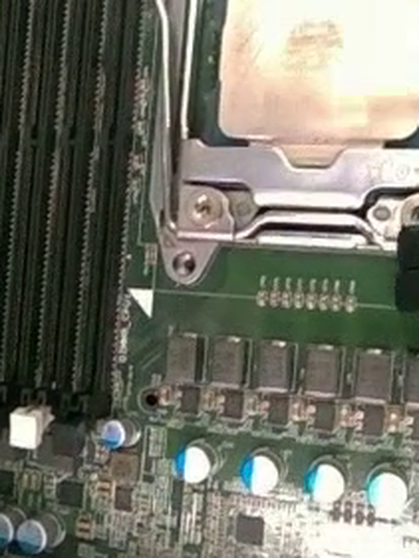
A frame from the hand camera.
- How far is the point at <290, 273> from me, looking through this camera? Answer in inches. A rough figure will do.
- 7 inches
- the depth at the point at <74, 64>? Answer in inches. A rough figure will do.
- 8 inches
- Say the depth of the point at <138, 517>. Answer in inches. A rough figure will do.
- 7 inches
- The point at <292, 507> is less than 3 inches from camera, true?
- no
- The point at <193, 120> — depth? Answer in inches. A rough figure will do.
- 7 inches
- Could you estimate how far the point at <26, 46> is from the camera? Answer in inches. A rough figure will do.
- 8 inches
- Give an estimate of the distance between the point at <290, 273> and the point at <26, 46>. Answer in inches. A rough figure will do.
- 3 inches
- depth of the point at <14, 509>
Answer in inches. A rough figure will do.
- 7 inches
